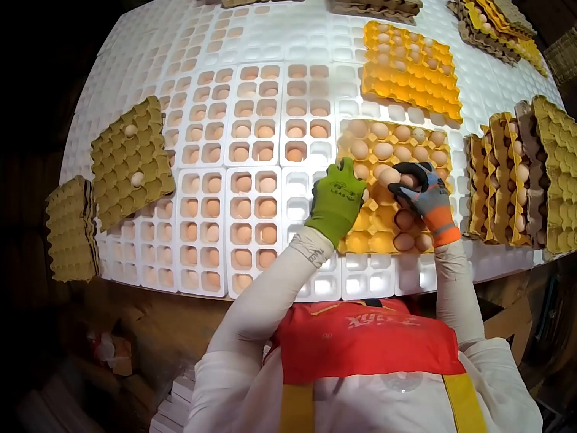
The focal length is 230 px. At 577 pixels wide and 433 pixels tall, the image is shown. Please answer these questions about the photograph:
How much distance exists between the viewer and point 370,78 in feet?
1.56

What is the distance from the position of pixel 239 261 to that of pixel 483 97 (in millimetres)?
919

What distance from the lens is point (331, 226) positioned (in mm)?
356

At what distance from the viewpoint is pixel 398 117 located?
0.58 meters

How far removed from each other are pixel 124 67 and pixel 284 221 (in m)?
0.84

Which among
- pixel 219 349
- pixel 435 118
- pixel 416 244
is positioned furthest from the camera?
pixel 435 118

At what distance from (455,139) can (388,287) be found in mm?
437

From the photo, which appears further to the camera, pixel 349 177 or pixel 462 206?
pixel 462 206

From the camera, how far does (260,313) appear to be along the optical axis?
29.5cm

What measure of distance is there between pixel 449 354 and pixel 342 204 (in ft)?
0.88

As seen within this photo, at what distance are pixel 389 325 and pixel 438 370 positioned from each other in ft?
0.30

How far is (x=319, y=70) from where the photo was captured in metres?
0.52

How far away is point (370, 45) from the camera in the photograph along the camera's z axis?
19.51 inches

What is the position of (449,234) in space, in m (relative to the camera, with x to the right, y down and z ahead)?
(0.249, 0.030, 0.300)

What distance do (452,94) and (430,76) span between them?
0.08 metres

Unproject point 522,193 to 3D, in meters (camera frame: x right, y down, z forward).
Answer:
(0.440, -0.039, 0.269)

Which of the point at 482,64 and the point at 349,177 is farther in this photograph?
the point at 482,64

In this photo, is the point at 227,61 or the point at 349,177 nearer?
the point at 349,177

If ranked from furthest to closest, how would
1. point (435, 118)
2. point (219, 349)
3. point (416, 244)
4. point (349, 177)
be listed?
point (435, 118), point (416, 244), point (349, 177), point (219, 349)

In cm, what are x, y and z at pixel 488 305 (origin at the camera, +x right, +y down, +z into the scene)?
(127.4, 59.4, 100.8)

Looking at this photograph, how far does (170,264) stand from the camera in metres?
0.52

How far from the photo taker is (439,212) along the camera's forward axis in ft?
1.03

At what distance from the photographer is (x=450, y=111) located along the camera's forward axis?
1.508ft
